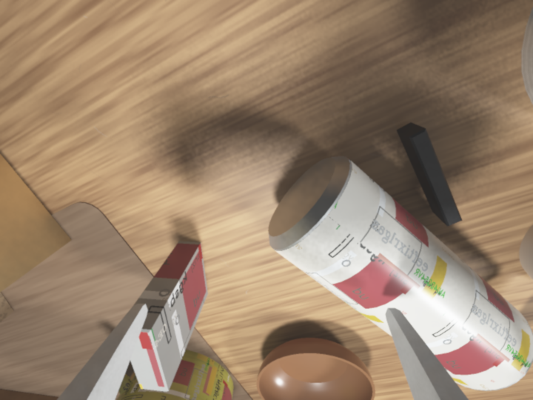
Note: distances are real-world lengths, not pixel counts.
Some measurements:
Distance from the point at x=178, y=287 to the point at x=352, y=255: 9.1 centimetres
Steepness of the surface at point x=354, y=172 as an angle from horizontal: 72°
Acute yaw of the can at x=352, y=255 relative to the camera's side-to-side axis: 39°
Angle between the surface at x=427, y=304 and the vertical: 75°
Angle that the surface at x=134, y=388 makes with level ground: 88°
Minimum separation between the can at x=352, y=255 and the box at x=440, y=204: 0.8 centimetres
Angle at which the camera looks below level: 64°
